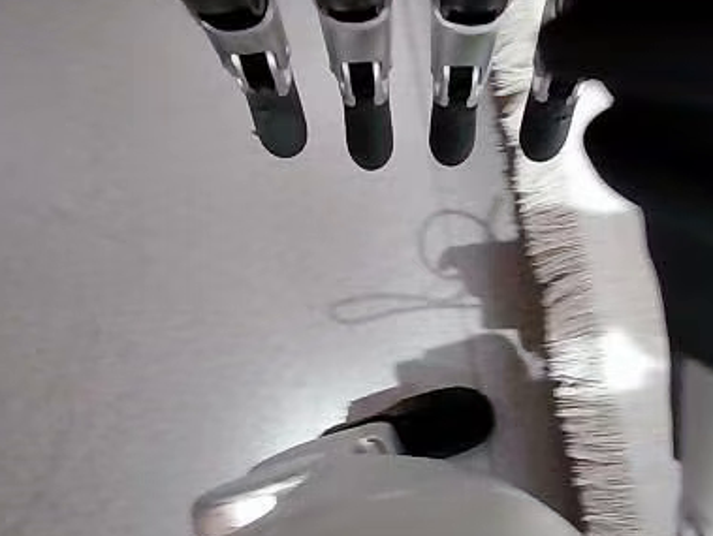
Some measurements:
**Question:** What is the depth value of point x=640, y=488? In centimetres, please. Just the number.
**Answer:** 41.7

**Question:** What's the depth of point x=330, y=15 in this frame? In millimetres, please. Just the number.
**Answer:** 142

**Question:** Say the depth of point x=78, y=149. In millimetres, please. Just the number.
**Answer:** 640

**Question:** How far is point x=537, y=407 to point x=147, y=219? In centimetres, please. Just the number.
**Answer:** 45.0

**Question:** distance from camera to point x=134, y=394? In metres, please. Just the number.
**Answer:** 0.595

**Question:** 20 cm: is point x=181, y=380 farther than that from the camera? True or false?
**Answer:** true

